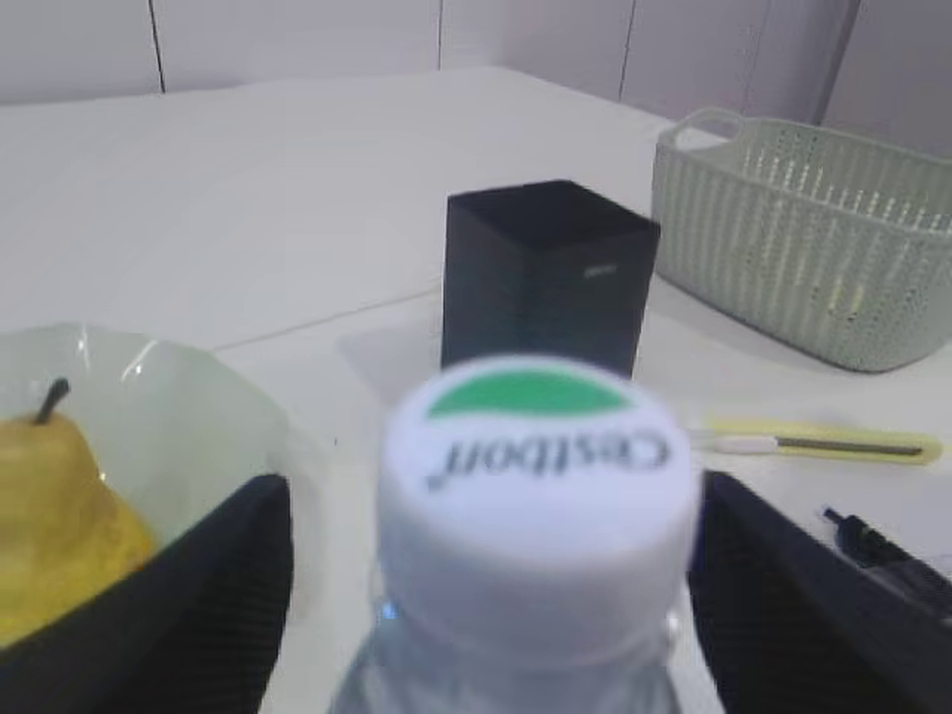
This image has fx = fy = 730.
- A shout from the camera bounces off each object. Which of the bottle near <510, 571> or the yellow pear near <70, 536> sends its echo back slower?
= the yellow pear
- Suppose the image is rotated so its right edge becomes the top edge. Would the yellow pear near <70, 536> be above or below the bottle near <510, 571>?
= below
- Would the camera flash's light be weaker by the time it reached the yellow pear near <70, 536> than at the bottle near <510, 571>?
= yes
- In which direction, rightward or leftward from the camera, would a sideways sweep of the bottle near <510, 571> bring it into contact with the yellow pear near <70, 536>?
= leftward
